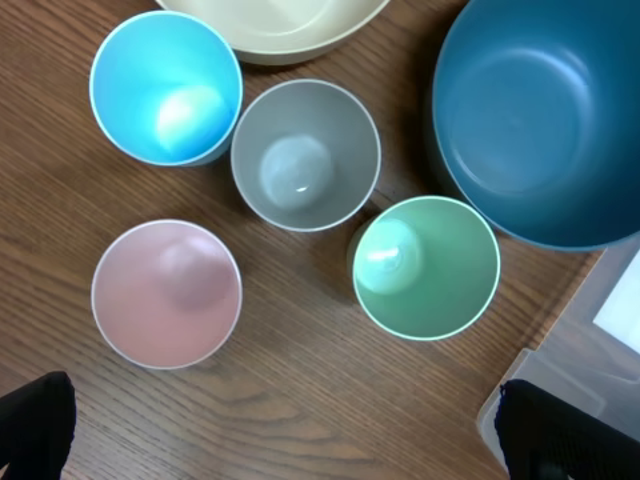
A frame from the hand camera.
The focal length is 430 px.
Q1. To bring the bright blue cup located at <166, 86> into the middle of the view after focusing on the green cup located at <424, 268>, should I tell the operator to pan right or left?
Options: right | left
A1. left

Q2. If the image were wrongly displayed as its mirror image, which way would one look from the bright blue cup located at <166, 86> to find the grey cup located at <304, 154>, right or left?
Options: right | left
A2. left

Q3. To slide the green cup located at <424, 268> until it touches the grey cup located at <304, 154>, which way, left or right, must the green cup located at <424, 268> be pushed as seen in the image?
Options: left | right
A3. left

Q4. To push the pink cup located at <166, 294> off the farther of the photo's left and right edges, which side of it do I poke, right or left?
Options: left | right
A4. left

